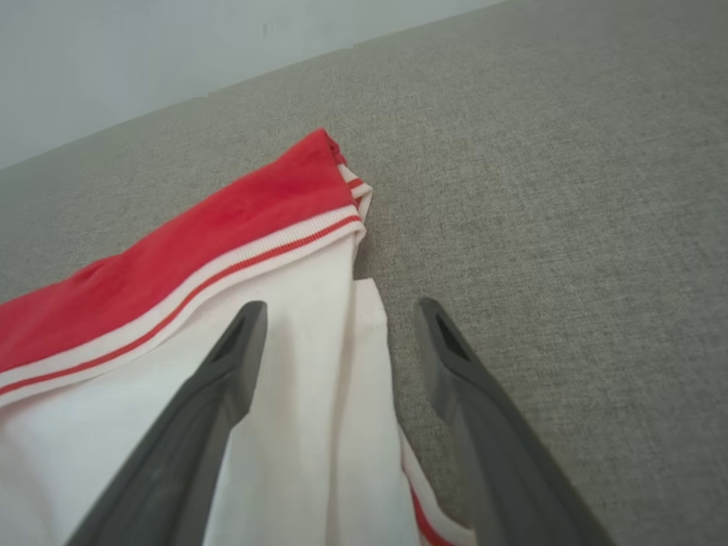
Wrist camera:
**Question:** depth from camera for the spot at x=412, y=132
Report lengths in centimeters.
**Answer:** roughly 18.6 cm

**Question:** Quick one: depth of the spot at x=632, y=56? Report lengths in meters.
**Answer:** roughly 0.187 m

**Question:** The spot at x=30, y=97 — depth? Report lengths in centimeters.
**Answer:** roughly 48.2 cm

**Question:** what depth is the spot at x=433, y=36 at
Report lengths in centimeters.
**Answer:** roughly 25.4 cm

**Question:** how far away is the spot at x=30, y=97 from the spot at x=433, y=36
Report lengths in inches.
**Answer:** roughly 22.2 in

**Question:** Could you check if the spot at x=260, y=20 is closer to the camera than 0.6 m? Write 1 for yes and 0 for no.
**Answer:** 1

